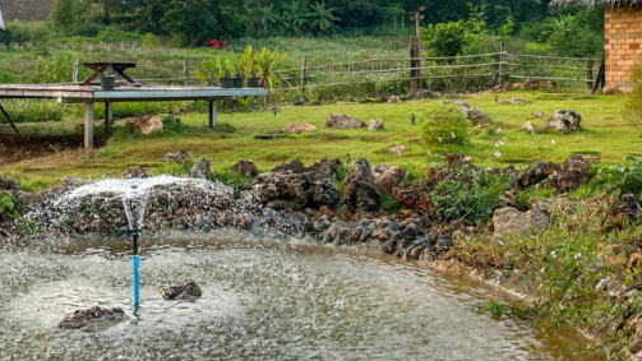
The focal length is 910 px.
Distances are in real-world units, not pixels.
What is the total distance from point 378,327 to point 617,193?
3101 millimetres

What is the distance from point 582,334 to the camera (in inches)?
231

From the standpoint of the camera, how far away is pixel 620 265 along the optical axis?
6444mm

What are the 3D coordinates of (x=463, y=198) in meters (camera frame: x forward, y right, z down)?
(8.61, 1.33, 0.16)

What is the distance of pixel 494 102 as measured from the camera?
19.6 metres

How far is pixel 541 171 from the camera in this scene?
897 centimetres

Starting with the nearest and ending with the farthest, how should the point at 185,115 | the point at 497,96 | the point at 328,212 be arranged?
the point at 328,212 → the point at 185,115 → the point at 497,96

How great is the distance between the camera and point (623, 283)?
6.15m

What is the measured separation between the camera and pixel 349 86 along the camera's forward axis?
23224 mm

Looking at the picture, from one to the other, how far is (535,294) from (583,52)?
3009 cm

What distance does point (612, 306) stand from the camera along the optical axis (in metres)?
5.90

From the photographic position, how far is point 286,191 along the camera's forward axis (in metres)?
9.29

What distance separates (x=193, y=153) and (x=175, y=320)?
238 inches

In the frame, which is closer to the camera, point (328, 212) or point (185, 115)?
point (328, 212)

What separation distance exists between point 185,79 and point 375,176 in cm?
1258

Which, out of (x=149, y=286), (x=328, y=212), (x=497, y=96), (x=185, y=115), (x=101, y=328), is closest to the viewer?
(x=101, y=328)

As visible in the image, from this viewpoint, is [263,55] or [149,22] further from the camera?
[149,22]

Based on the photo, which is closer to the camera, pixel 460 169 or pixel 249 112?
pixel 460 169

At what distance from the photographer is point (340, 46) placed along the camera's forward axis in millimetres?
45334

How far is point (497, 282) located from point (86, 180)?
4768 mm

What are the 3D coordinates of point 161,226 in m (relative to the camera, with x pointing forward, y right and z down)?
(9.04, -1.59, 0.46)

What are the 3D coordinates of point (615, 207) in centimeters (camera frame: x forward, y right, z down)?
(745, 235, 21)

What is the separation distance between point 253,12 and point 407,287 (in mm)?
45203
